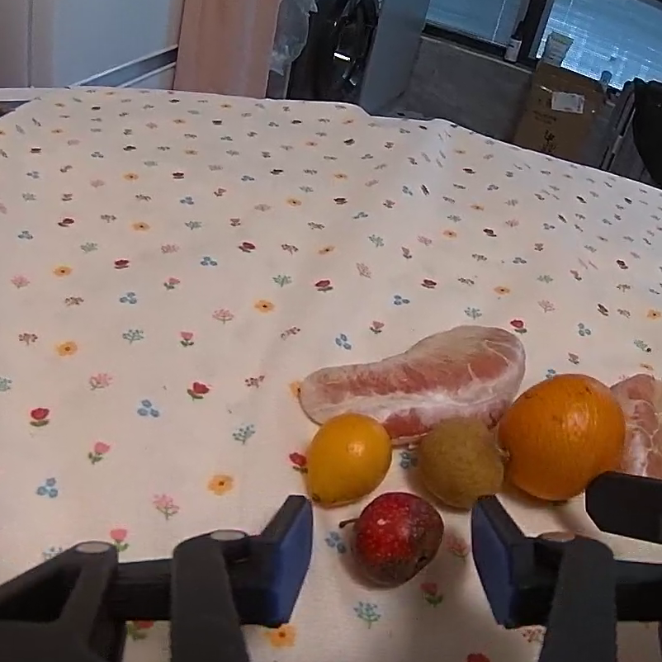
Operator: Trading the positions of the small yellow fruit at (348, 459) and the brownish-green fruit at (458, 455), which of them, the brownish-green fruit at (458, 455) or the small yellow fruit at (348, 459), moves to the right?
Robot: The small yellow fruit.
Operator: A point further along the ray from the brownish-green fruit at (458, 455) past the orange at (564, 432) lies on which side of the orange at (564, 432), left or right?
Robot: Right.
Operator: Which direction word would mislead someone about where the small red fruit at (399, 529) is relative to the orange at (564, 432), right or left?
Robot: Right.
